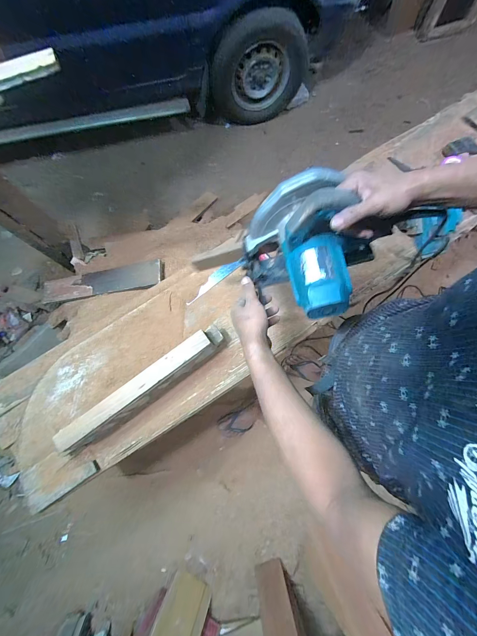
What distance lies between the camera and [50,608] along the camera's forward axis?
1.211 m

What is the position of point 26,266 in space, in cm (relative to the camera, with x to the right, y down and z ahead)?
(-136.0, -32.9, 166.1)

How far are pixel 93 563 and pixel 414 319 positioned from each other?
1.797 meters

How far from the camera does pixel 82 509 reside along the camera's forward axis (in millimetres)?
1303

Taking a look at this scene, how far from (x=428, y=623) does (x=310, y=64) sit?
2749 millimetres

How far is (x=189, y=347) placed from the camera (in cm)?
69.3

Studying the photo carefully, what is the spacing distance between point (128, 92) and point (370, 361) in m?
2.172

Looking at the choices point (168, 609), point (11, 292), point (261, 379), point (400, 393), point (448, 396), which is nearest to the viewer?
point (448, 396)

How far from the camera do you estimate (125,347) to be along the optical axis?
839mm

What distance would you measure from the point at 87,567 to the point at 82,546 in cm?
9.7

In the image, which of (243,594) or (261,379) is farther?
(243,594)

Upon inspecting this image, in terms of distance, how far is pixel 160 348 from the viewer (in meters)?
0.830

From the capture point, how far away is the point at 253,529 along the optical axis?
1296mm

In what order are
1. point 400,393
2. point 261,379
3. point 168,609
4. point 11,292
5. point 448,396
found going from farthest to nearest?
point 11,292, point 168,609, point 261,379, point 400,393, point 448,396

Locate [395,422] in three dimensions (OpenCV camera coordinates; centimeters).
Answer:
(17.7, 11.7, 29.1)

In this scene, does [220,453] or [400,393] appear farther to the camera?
[220,453]

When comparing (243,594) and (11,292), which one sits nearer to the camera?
(243,594)

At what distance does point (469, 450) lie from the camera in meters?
0.176

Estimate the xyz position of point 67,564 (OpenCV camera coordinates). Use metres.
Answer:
(-0.836, 1.205, 1.262)

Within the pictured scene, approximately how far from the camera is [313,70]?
6.389ft

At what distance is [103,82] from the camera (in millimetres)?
1560

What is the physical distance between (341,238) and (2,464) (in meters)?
1.771

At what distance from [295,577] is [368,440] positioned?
134.9 cm
